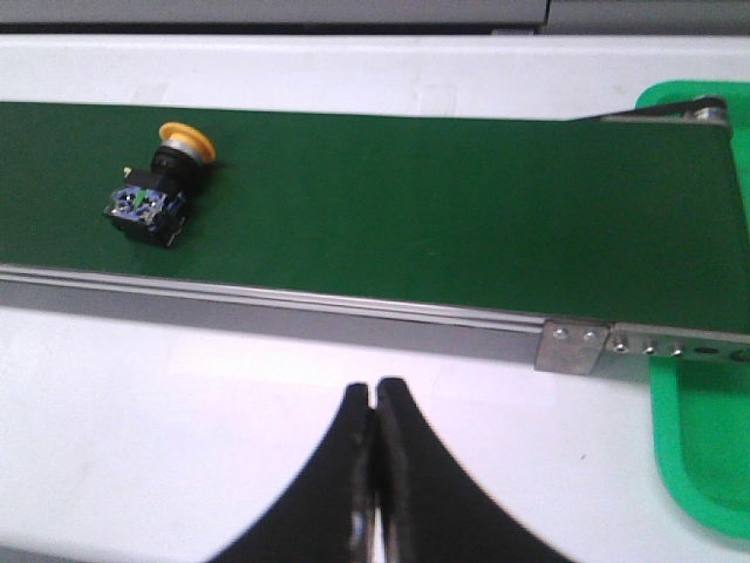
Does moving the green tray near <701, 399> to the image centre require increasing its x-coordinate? No
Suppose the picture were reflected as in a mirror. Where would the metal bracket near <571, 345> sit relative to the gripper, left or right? Left
